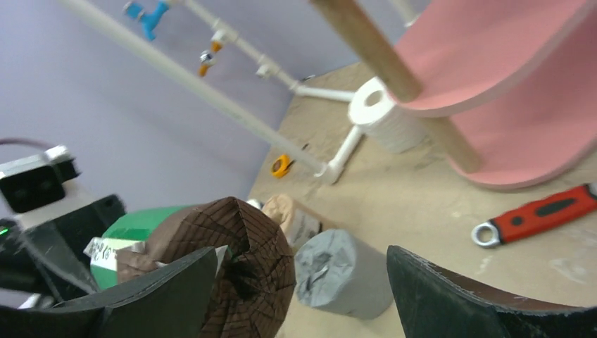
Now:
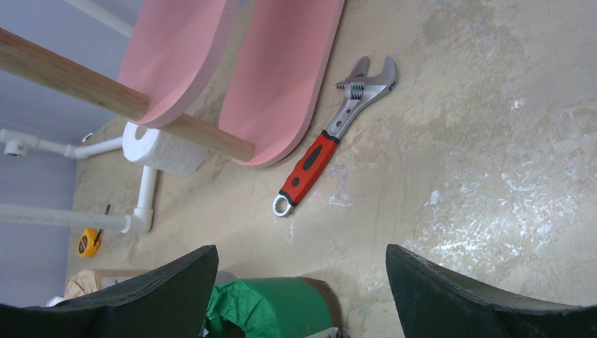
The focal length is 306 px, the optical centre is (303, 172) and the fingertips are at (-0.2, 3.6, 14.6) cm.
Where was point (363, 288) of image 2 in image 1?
out of view
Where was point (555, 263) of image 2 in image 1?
out of view
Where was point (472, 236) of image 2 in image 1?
out of view
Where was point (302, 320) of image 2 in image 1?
out of view
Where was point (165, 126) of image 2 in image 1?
[422, 116]
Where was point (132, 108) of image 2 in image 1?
[406, 90]
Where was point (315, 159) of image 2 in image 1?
[557, 210]
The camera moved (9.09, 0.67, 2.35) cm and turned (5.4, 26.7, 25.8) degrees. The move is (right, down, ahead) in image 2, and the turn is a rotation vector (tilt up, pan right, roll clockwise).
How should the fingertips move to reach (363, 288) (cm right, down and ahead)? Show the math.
Match in image 1: out of view, so can't triangulate
Depth by eye ≈ 34.9 cm
Right of the camera = (x − centre x) × depth ÷ focal length = (363 − 303) × 34.9 ÷ 306 = 6.8 cm
Down from the camera = (y − centre y) × depth ÷ focal length = (288 − 172) × 34.9 ÷ 306 = 13.2 cm
From the fingertips = (right, down, depth) − fingertips = (6.8, 13.2, 34.9) − (-0.2, 3.6, 14.6) = (7.0, 9.6, 20.3) cm
Between the fingers? no
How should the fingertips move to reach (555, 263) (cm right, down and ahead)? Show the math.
Match in image 1: out of view, so can't triangulate
Depth by eye ≈ 26.3 cm
Right of the camera ≈ 22.0 cm
Down from the camera ≈ 7.9 cm
From the fingertips = (right, down, depth) − fingertips = (22.0, 7.9, 26.3) − (-0.2, 3.6, 14.6) = (22.2, 4.3, 11.7) cm
Between the fingers? no
